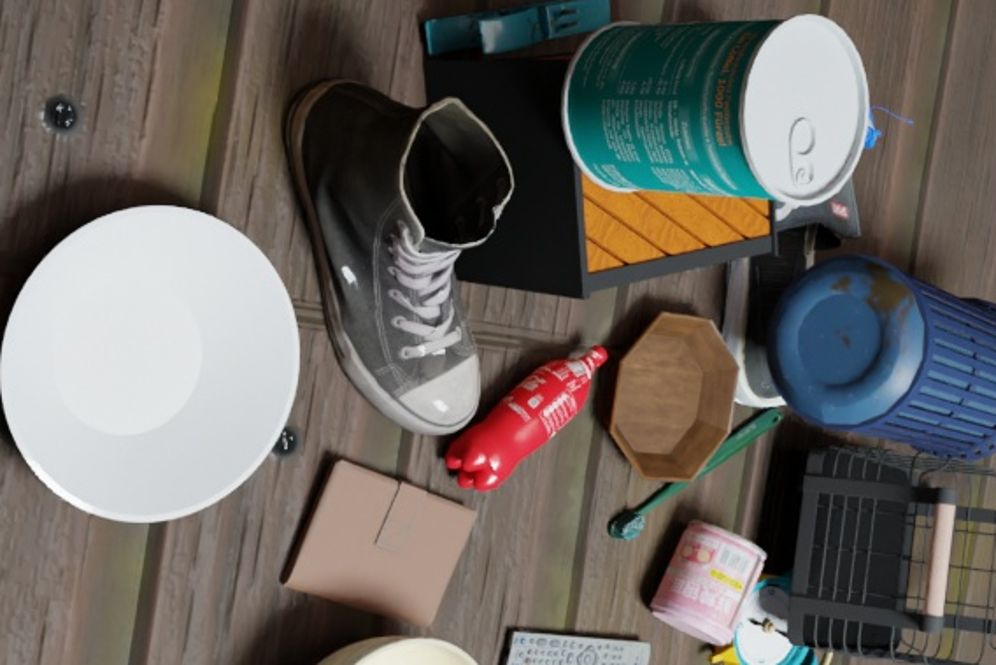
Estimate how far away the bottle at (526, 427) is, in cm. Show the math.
Edge pixels: (456, 481), (605, 347)
Physical size across the view ≈ 13.6 cm
Apparent size = √((605 − 456)² + (481 − 347)²) = 200 px
Focal length ≈ 1610 px
Distance from the camera = focal length × physical size / apparent size = 1610 × 13.6 / 200 = 109.5 cm
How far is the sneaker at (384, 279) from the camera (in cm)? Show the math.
Edge pixels: (398, 101), (398, 425)
Physical size across the view ≈ 19.6 cm
Apparent size = 425 − 101 = 324 px
Distance from the camera = focal length × physical size / apparent size = 1610 × 19.6 / 324 = 97.4 cm
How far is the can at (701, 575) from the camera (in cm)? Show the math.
Edge pixels: (732, 531), (685, 634)
Physical size across the view ≈ 8.6 cm
Apparent size = √((732 − 685)² + (634 − 531)²) = 113 px
Distance from the camera = focal length × physical size / apparent size = 1610 × 8.6 / 113 = 122.5 cm
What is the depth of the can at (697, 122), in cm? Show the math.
Edge pixels: (560, 122), (871, 106)
Physical size across the view ≈ 17.4 cm
Apparent size = √((871 − 560)² + (122 − 106)²) = 311 px
Distance from the camera = focal length × physical size / apparent size = 1610 × 17.4 / 311 = 90.1 cm
